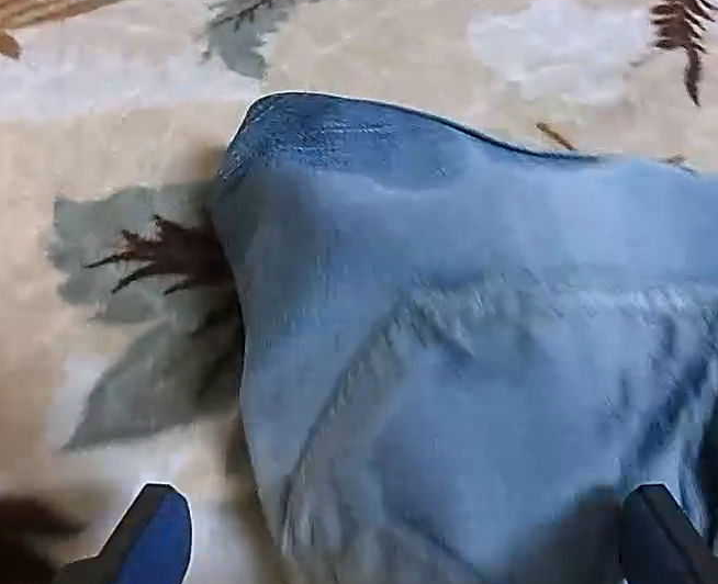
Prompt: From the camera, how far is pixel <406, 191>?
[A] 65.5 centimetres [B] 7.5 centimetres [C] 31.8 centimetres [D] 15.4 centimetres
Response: D

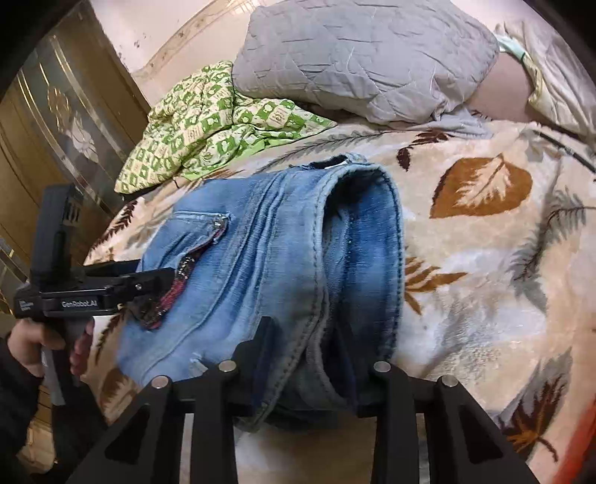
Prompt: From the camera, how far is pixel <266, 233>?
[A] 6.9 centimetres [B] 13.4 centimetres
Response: B

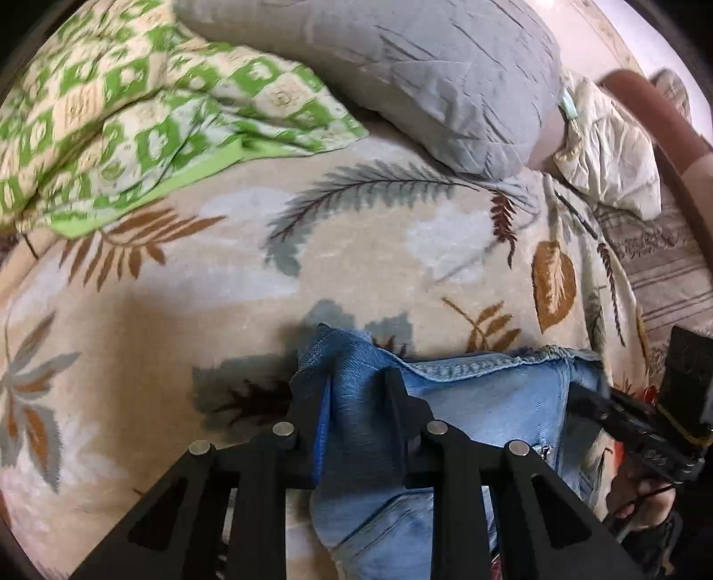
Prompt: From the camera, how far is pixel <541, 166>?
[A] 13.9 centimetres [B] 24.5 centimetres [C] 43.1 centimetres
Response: C

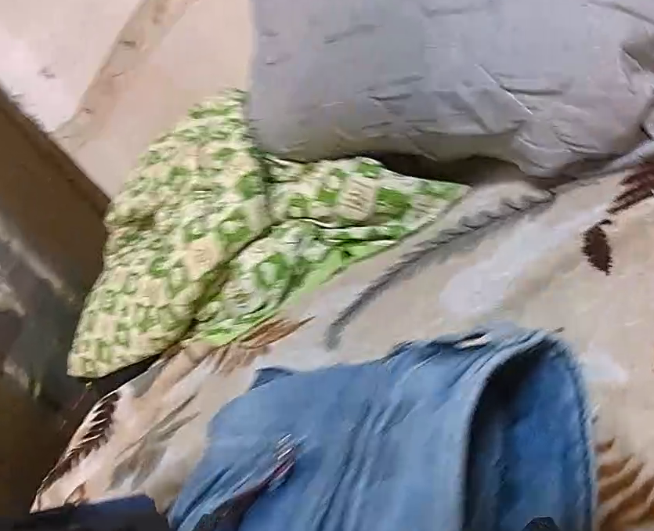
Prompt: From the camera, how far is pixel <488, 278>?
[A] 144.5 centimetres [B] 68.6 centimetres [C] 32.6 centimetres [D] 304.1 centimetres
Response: C

